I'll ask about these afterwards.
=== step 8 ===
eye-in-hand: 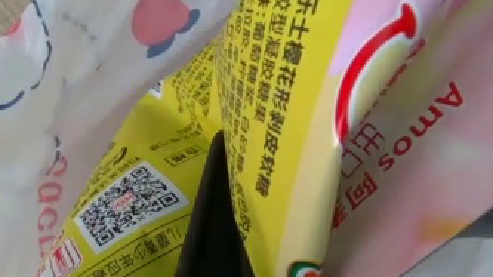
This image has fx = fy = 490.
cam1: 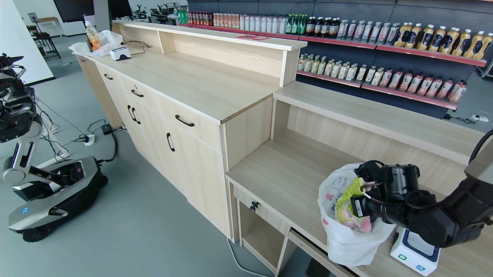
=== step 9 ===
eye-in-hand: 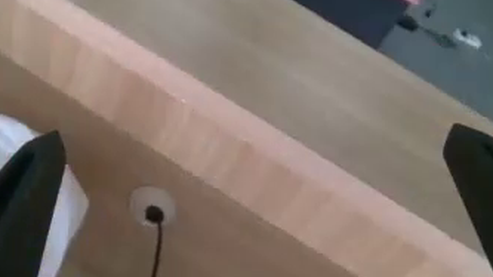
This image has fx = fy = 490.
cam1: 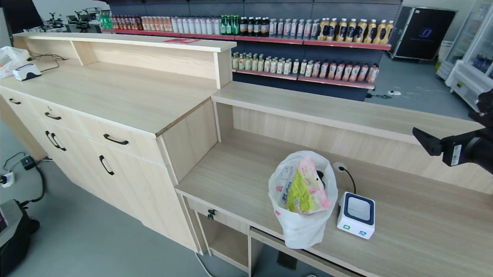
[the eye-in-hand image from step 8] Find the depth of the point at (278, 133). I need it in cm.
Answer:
6.7 cm.
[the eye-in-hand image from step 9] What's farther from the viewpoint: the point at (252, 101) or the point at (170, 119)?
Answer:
The point at (170, 119).
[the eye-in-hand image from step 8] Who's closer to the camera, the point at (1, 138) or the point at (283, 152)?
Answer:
The point at (283, 152).
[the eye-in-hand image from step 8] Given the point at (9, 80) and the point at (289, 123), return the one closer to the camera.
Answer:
The point at (289, 123).
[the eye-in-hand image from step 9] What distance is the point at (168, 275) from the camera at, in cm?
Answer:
52.2 cm.
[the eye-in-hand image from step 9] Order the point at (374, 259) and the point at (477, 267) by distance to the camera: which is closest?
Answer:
The point at (477, 267).
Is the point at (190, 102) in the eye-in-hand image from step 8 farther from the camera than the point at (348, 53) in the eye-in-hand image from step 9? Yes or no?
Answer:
No.
